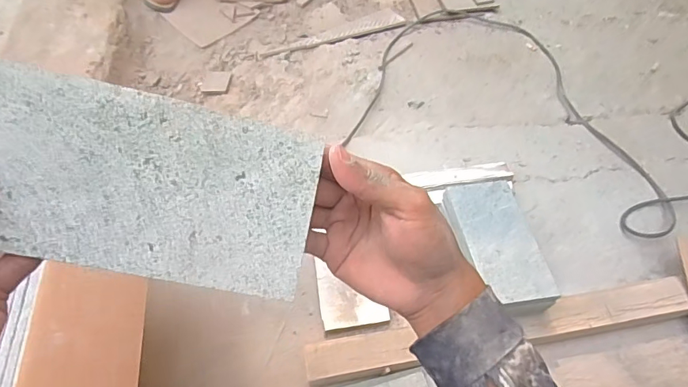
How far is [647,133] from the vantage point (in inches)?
35.82

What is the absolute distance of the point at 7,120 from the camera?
237 millimetres

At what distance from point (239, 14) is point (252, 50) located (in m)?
0.149

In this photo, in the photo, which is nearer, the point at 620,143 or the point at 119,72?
the point at 620,143

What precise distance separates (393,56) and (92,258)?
0.983m

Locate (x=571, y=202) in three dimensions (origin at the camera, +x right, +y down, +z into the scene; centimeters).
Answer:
(39.9, 1.6, 79.6)

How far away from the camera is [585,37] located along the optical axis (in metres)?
1.136

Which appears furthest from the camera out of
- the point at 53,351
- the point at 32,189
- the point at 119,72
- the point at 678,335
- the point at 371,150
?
the point at 119,72

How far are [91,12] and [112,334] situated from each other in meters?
0.964

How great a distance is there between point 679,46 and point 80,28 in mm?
1451

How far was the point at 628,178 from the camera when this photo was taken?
828mm

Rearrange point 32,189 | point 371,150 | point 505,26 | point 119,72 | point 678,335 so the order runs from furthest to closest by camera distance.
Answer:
point 505,26 → point 119,72 → point 371,150 → point 678,335 → point 32,189

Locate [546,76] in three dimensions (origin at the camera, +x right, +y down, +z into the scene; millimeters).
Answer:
(467, -269, 1047)

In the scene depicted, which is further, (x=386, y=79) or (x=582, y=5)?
(x=582, y=5)

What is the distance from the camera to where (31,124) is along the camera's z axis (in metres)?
0.239

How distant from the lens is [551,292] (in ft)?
1.991

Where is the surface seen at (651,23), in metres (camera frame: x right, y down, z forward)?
(0.795, -0.439, 1.174)

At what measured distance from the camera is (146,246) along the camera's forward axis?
0.244 metres

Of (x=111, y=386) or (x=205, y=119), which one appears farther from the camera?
(x=111, y=386)

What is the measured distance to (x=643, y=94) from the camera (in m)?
1.009

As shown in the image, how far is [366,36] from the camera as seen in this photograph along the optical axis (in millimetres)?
1191

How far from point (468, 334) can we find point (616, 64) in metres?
1.050

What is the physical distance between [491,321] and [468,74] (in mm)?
881
